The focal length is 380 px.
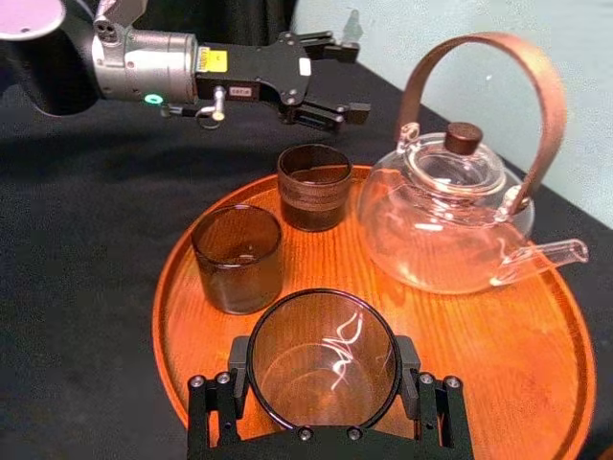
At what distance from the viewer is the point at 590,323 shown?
0.299 m

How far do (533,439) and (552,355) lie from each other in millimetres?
70

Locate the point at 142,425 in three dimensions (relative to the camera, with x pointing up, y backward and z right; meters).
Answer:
(-0.120, -0.237, -0.105)

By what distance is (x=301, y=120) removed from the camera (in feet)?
1.098

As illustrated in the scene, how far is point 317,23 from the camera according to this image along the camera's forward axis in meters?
0.869

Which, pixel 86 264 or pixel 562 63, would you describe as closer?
pixel 86 264

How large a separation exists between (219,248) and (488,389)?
0.756ft

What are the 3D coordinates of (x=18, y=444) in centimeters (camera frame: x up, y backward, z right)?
(-12.7, -22.8, -17.6)

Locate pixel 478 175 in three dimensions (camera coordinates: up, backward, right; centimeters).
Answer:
(4.5, -28.0, 12.7)

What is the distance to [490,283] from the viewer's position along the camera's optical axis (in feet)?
0.963

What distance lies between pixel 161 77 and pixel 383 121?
33.8 cm

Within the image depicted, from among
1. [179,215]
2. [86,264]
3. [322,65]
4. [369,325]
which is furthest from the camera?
[322,65]

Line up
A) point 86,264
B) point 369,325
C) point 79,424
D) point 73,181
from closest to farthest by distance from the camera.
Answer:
point 369,325 < point 79,424 < point 86,264 < point 73,181

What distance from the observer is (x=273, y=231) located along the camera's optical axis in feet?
0.979

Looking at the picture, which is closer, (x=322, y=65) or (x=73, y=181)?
(x=73, y=181)

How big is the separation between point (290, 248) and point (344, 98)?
35.5cm

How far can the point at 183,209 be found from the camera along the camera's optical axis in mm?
395

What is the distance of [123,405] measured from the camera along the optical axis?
0.805ft

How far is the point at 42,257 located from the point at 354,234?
28.9 cm

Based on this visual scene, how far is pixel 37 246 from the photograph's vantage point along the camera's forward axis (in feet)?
1.148

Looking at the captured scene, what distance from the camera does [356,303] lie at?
0.615ft

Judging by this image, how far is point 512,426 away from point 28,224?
1.478 ft

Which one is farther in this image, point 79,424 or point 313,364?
point 79,424
